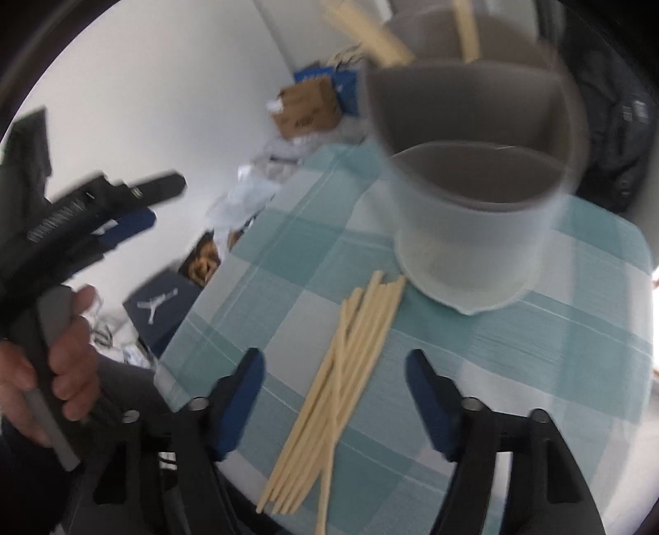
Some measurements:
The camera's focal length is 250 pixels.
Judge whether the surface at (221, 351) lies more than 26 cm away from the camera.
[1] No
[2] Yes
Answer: 1
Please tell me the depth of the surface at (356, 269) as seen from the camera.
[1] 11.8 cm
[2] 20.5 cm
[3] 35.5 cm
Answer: 2
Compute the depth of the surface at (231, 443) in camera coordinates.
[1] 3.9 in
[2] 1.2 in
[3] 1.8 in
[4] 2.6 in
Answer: 4
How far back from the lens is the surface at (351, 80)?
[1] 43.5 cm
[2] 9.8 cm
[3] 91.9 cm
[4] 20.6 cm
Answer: 3
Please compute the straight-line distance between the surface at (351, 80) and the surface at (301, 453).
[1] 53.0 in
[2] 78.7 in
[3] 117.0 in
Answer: 1
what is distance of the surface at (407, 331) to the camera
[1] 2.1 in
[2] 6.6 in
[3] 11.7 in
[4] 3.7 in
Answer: 2
